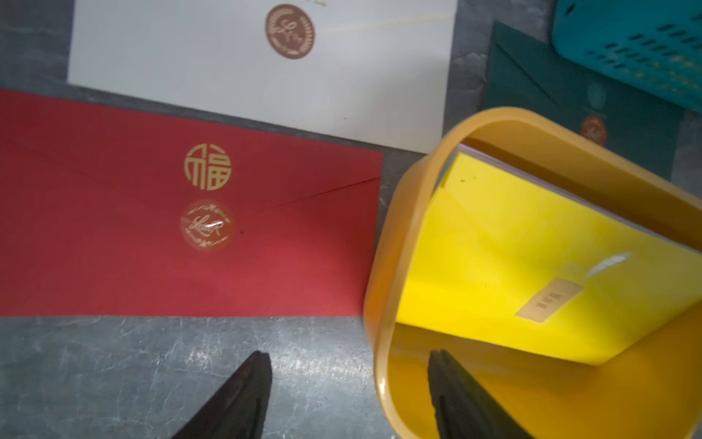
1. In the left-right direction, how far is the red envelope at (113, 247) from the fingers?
13.3 cm left.
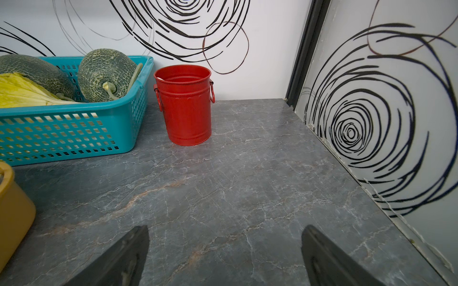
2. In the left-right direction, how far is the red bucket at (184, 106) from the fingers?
6.8 cm left.
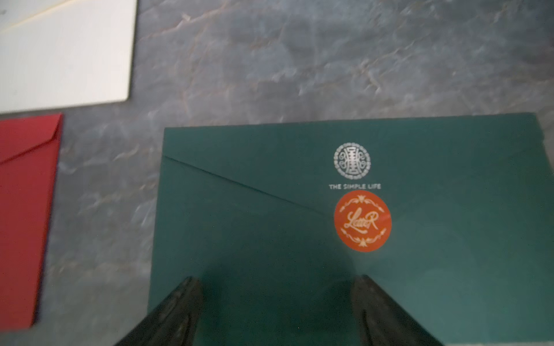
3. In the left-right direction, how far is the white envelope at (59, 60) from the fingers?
13.5 cm left.
